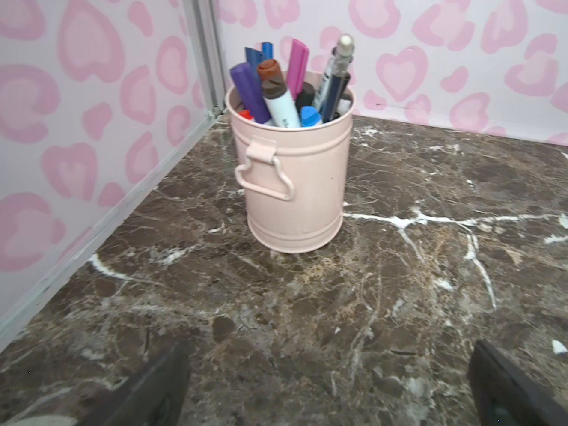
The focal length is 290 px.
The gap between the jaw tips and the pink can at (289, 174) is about 12.1 cm.
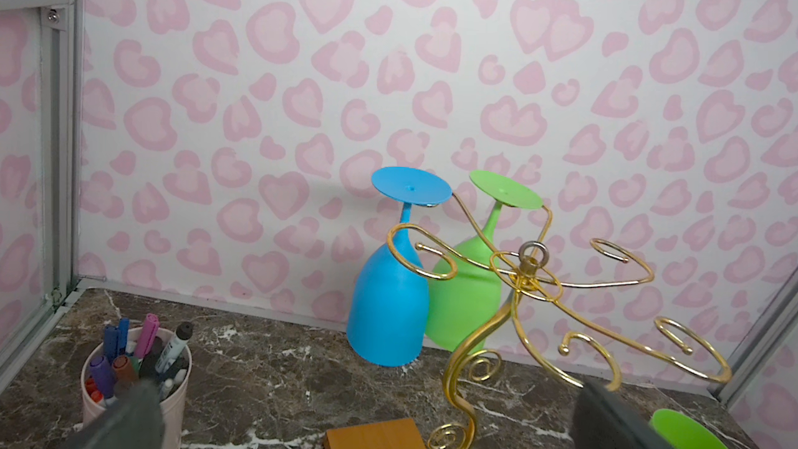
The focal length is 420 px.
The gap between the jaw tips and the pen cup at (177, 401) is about 38.7 cm.
